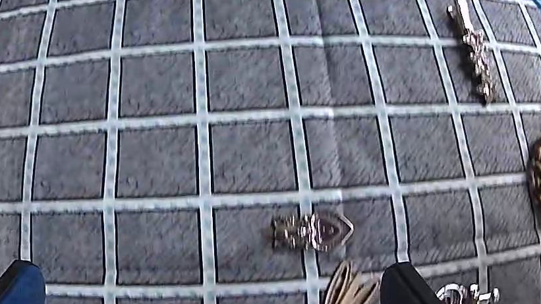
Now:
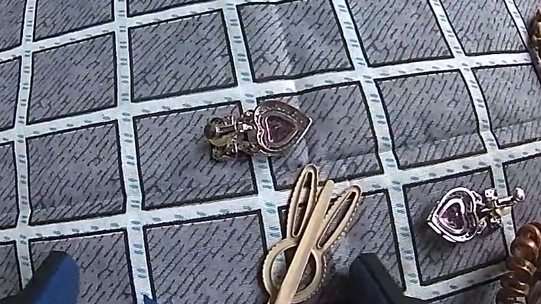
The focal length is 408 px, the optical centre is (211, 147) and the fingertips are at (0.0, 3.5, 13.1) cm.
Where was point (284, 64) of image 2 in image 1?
[335, 175]
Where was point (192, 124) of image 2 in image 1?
[259, 218]
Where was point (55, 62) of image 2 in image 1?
[141, 143]
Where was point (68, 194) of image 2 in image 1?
[152, 264]
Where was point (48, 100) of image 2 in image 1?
[135, 179]
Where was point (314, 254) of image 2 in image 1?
out of view
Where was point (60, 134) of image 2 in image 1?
[148, 212]
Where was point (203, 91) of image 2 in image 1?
[270, 193]
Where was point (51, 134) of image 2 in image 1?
[139, 211]
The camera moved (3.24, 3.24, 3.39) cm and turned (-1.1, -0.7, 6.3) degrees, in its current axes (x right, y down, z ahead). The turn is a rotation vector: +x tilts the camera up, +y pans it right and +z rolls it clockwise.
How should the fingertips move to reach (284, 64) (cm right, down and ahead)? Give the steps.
In image 1: (335, 175)
Lens distortion: small
With the camera's turn undone = (335, 175) rotated by (1.1, 0.7, -6.3) degrees = (342, 153)
Parallax in y = 153 - 64 = 89 px
Pixels from centre = 153 - 147 = 6 px
Depth = (focal length * move down - pixels from centre * move ahead) / parallax = (408 * 3.24 - 6 * 3.39) / 89 = (1321.92 - 20.34) / 89 = 1301.58 / 89 = 14.6 cm
Right of the camera ~ 2.7 cm
Down from the camera ~ -3.1 cm
Offset = (right, down, depth) - fingertips = (2.7, -3.1, 14.6) - (0.0, 3.5, 13.1) = (2.7, -6.6, 1.5) cm
If I closed now, would that point be between the fingertips? no
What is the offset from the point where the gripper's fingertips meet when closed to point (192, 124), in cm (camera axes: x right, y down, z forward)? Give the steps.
In image 1: (259, 218)
Lens distortion: small
With the camera's turn undone = (259, 218) rotated by (1.1, 0.7, -6.3) degrees = (271, 204)
Parallax in y = 204 - 124 = 80 px
Pixels from centre = 204 - 147 = 57 px
Depth = (focal length * move down - pixels from centre * move ahead) / parallax = (408 * 3.24 - 57 * 3.39) / 80 = (1321.92 - 193.23) / 80 = 1128.69 / 80 = 14.1 cm
Right of the camera = (x - centre x) * depth / focal length = (192 - 211) * 14.1 / 408 = -0.7 cm
Down from the camera = (y - centre y) * depth / focal length = (124 - 147) * 14.1 / 408 = -0.8 cm
Offset = (right, down, depth) - fingertips = (-0.7, -0.8, 14.1) - (0.0, 3.5, 13.1) = (-0.7, -4.3, 1.0) cm
If I closed now, would that point be between the fingertips? no
